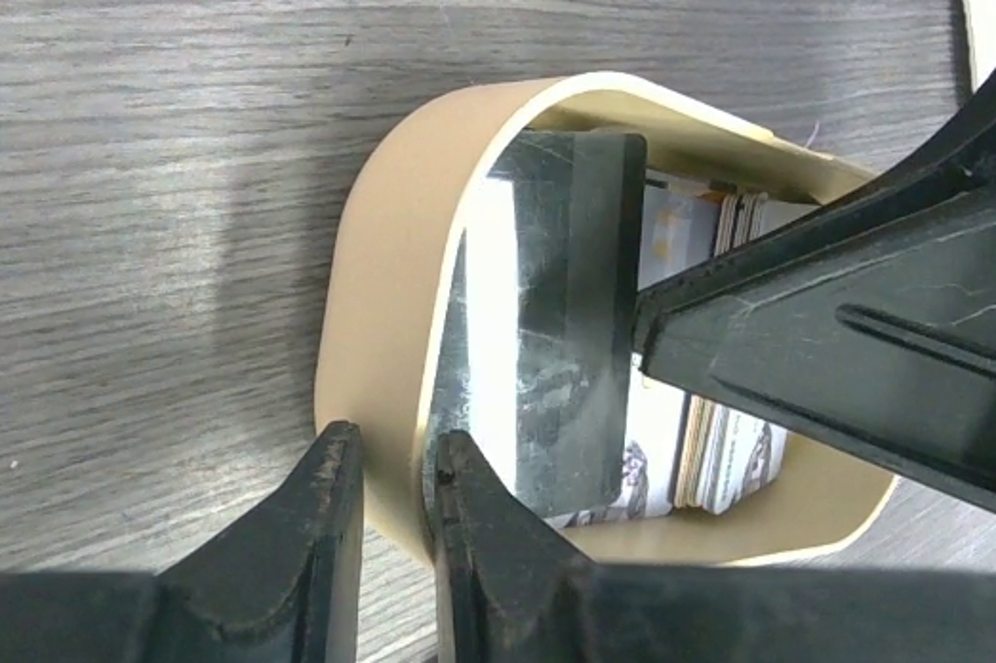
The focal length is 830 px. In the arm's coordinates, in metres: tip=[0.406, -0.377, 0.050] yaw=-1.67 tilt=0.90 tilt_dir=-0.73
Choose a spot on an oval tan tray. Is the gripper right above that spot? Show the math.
Oval tan tray: pixel (814, 509)
Spot straight below the gripper: (313, 414)
Gap right in the picture ≈ 0.154 m
Gap up in the picture ≈ -0.048 m
Picture right, in the arm's axes = (cos(yaw), sin(yaw)) = (cos(-1.67), sin(-1.67)) = (-0.099, -0.995)
Picture up, in the arm's axes = (-sin(yaw), cos(yaw)) = (0.995, -0.099)
Move = gap right × picture right + gap up × picture up = 0.154 × (-0.099, -0.995) + (-0.048) × (0.995, -0.099) = (-0.063, -0.148) m
Goal = tip + move = (0.406, -0.377) + (-0.063, -0.148) = (0.343, -0.525) m
Length of the move = √((-0.063)² + (-0.148)²) = 0.161 m
Lined up (within 0.02 m)? 0.161 ≥ 0.02, so no
